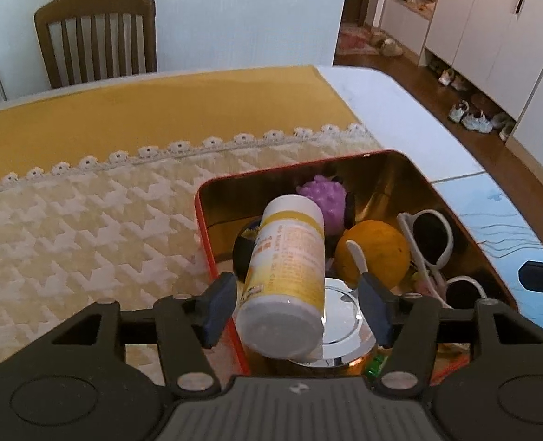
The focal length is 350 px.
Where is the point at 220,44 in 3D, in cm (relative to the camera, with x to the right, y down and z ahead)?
(-18.4, -59.8, 107.4)

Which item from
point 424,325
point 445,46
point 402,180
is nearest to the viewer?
point 424,325

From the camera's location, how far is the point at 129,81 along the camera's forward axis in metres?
0.439

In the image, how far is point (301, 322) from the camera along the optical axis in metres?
0.159

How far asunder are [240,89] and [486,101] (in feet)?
6.783

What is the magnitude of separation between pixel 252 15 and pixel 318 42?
0.286 m

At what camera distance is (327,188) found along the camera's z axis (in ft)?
0.847

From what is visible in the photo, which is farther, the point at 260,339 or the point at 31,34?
the point at 31,34

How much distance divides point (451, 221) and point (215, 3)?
3.453 feet

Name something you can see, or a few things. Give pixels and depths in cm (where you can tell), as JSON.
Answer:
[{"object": "purple knobbly ball", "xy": [325, 195], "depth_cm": 25.6}, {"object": "white-and-yellow bottle", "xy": [284, 274], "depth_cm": 17.2}, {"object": "shiny round metal lid", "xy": [339, 323], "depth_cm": 19.7}, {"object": "red tin", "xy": [202, 211]}, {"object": "cream patterned tablecloth", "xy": [46, 239], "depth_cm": 26.9}]

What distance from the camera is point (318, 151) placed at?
1.208 ft

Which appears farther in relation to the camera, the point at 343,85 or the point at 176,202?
the point at 343,85

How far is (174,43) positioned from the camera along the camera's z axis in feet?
3.343

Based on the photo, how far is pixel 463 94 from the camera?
2046mm

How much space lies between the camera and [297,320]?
0.519 feet

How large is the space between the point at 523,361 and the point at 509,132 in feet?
7.145

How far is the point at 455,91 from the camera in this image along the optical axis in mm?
2073

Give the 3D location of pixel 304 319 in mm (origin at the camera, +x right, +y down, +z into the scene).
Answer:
(15, 46, 158)
